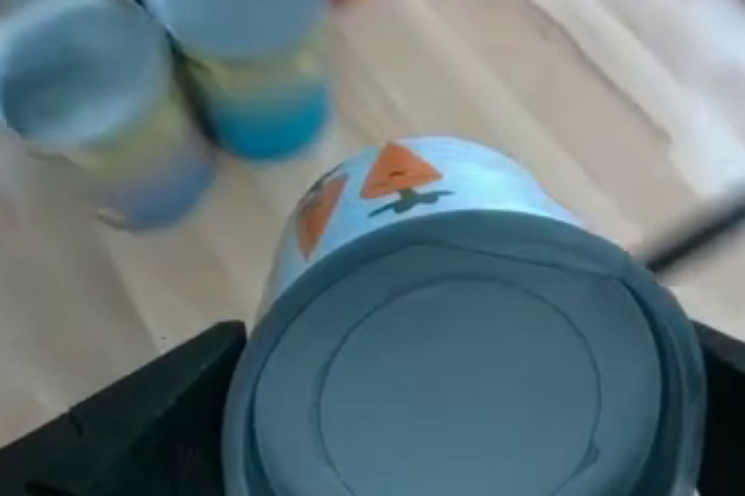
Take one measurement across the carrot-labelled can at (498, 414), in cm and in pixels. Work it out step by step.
Real size: about 6.1 cm
Endpoints: (250, 332), (698, 481)
Size in pixels = sqrt((698 - 250)^2 + (481 - 332)^2) = 472 px
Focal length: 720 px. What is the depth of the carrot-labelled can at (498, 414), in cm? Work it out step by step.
Distance = focal length * real size / size in pixels = 720 * 6.1 / 472 = 9.3 cm
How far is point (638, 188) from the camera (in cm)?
40.6
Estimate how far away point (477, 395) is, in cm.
9.5
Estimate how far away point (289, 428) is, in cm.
9.3
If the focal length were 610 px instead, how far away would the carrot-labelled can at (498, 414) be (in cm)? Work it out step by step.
Distance = focal length * real size / size in pixels = 610 * 6.1 / 472 = 7.9 cm
